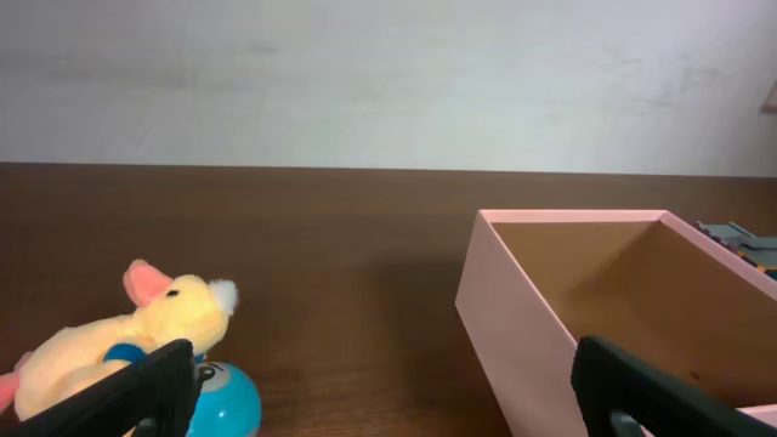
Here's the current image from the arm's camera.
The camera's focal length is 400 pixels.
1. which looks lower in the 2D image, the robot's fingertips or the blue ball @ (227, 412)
the blue ball @ (227, 412)
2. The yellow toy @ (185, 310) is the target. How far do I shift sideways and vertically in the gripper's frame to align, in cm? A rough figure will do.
12 cm to the left; 8 cm down
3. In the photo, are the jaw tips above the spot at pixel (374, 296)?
no
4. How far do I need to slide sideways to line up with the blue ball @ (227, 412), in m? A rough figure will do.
0.09 m to the left
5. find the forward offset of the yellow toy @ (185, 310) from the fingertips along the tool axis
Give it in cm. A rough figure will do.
12 cm
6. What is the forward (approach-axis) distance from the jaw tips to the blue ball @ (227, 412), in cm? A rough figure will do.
7 cm
